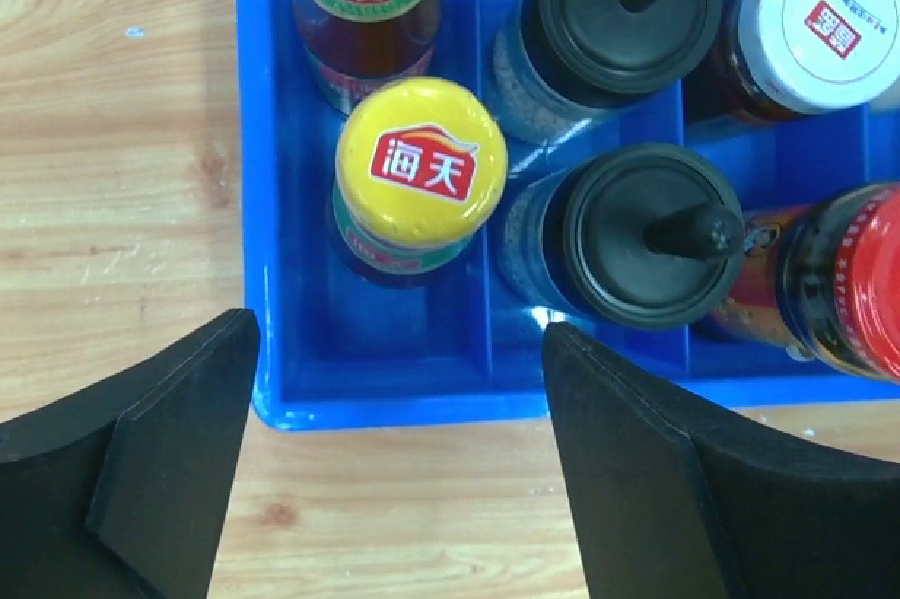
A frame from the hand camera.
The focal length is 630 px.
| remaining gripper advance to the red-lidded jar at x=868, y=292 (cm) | 2.9 |
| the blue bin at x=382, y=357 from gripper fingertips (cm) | 16.5 |
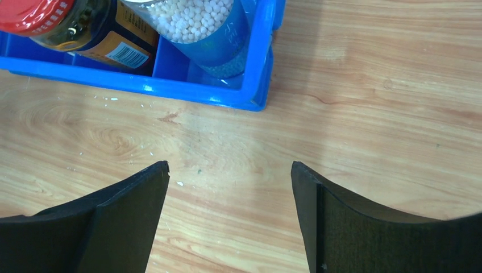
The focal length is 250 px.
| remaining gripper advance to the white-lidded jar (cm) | 6.3 |
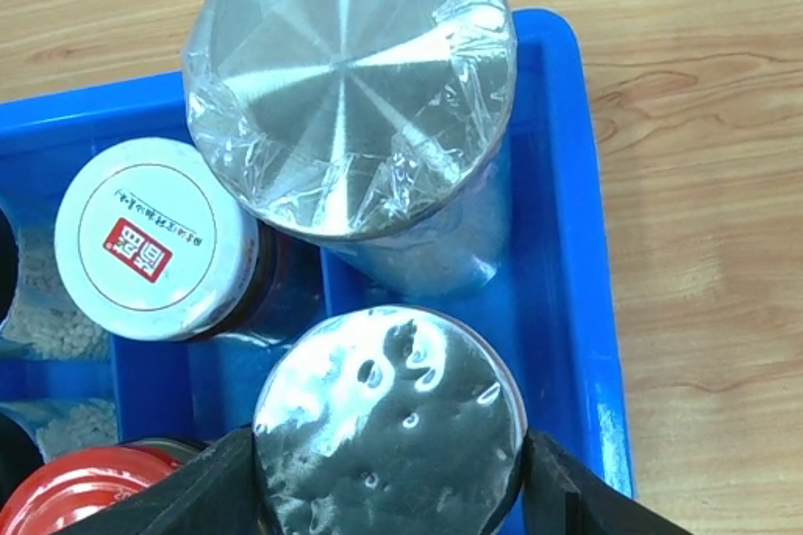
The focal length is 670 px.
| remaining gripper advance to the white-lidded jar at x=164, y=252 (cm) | 7.3 |
